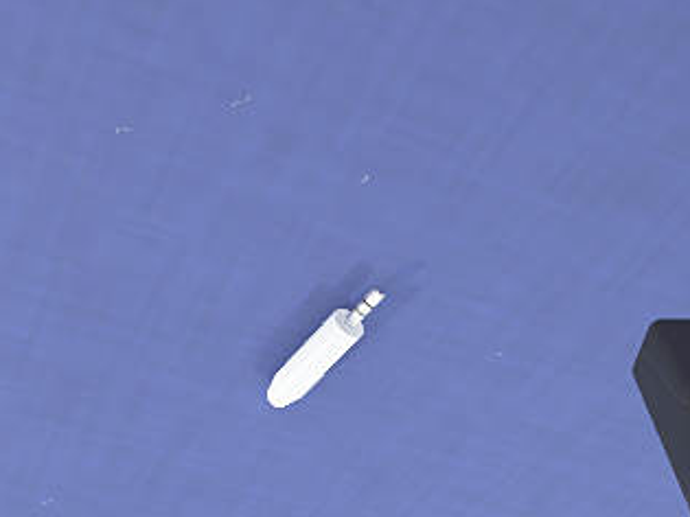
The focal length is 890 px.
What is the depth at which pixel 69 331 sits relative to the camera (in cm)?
24.2

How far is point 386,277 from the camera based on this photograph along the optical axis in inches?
9.24

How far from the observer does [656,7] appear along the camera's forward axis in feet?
0.613

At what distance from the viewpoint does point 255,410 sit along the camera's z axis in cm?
26.9

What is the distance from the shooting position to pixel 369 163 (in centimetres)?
20.9

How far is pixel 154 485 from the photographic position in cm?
29.2
